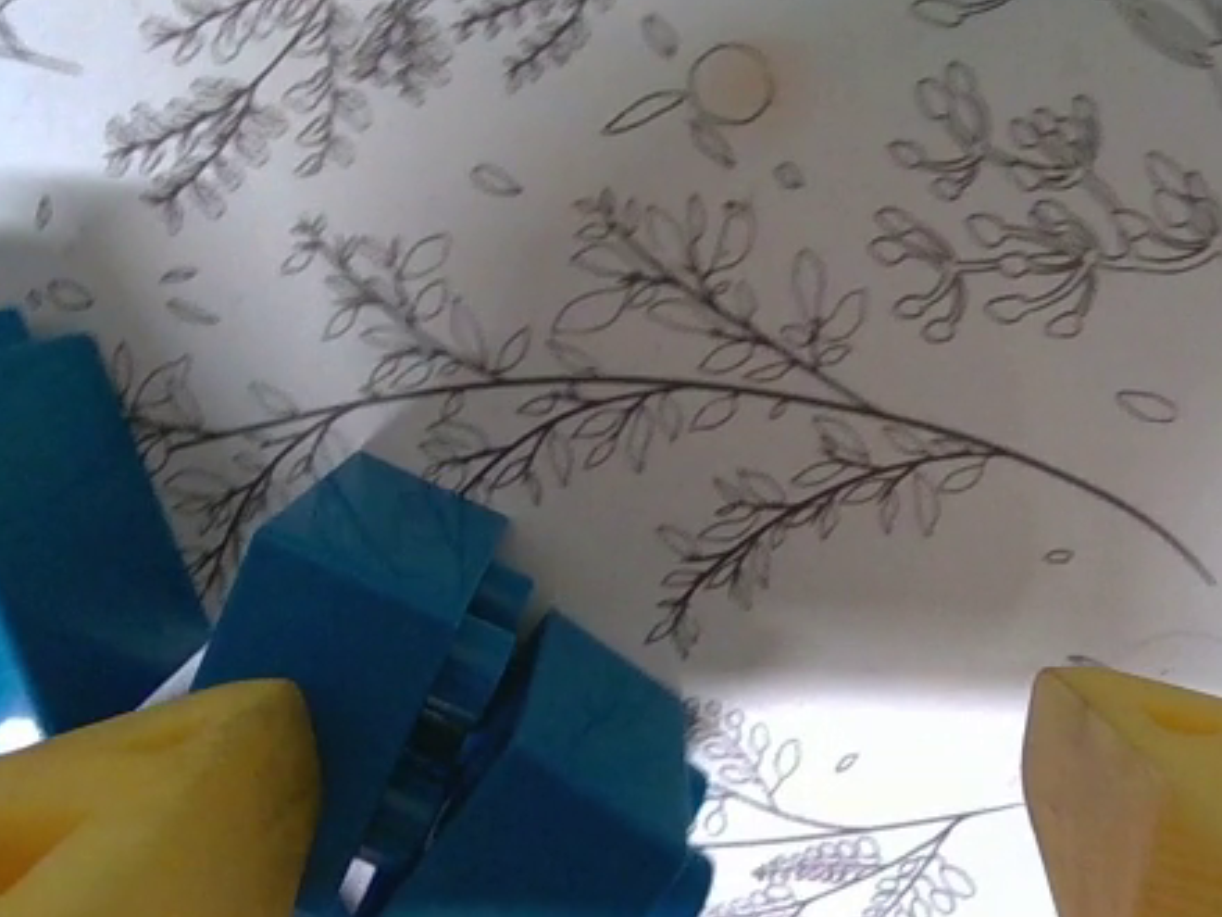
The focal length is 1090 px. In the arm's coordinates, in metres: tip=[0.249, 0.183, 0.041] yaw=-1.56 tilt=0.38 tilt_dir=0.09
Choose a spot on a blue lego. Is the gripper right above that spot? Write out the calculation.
Blue lego: pixel (459, 712)
Spot straight below the gripper: (676, 606)
Gap right in the image ≈ -0.019 m
Gap up in the image ≈ -0.001 m
Image right, in the arm's axes = (cos(yaw), sin(yaw)) = (cos(-1.56), sin(-1.56)) = (0.011, -1.000)
Image up, in the arm's axes = (-sin(yaw), cos(yaw)) = (1.000, 0.011)
Move = gap right × image right + gap up × image up = -0.019 × (0.011, -1.000) + (-0.001) × (1.000, 0.011) = (-0.001, 0.019) m
Target = tip + move = (0.249, 0.183) + (-0.001, 0.019) = (0.248, 0.202) m
Distance to move = √((-0.001)² + 0.019²) = 0.019 m
Lined up (within 0.02 m)? 0.019 < 0.02, so yes
